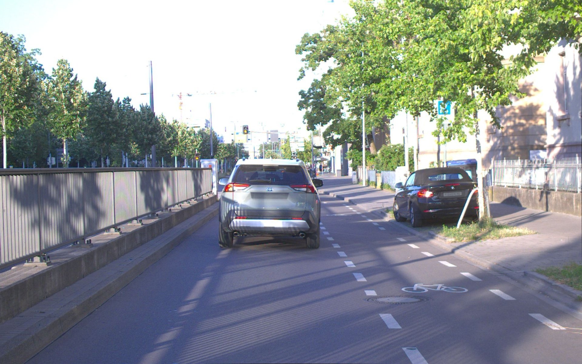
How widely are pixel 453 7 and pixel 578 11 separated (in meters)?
8.98

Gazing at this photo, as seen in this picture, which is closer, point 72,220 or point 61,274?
point 61,274

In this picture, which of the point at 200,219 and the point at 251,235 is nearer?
the point at 251,235

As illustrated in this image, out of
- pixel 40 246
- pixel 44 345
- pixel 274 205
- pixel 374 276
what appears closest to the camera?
pixel 44 345

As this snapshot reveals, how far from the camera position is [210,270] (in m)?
14.9

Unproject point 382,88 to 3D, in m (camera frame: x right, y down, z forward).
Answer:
(2.77, -2.66, 30.87)

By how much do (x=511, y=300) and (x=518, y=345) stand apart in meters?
2.94

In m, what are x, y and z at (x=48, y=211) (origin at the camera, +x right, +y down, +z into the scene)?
(-2.56, 0.35, 11.08)

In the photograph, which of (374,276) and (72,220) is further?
(374,276)

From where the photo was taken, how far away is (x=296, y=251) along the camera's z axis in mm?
18551

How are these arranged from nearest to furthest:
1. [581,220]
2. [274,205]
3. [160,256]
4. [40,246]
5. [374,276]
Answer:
[40,246] < [374,276] < [160,256] < [274,205] < [581,220]

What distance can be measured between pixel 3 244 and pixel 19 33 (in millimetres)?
29320

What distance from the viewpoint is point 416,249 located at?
19081mm

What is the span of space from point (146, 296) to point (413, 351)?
4.36m

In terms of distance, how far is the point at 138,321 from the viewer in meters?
9.91

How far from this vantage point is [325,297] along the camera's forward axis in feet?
40.0

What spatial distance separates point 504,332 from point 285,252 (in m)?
8.93

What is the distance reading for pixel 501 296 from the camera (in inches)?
476

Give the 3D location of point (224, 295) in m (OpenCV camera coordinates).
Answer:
(-0.76, 1.36, 12.10)

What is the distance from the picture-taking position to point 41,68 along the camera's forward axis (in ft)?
125

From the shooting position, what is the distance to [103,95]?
5734 cm

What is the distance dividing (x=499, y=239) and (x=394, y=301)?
8.59m

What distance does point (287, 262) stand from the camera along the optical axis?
1619cm
